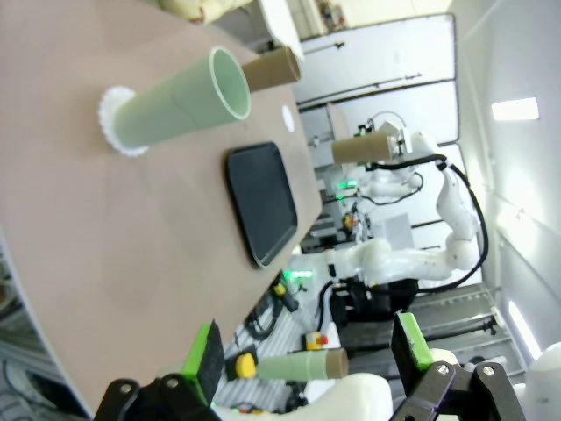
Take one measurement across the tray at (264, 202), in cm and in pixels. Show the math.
True size ≈ 26.2 cm
Edges: (247, 146), (277, 255)
Apparent size = √((277 − 247)² + (255 − 146)²) = 113 px
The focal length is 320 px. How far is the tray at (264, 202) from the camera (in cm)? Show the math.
Depth = focal length × true size / apparent size = 320 × 26.2 / 113 = 74.2 cm
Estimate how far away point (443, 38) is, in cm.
334.0
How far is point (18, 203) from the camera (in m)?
0.227
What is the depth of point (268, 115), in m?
0.915
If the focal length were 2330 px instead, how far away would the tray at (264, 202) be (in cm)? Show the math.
Depth = focal length × true size / apparent size = 2330 × 26.2 / 113 = 540.2 cm
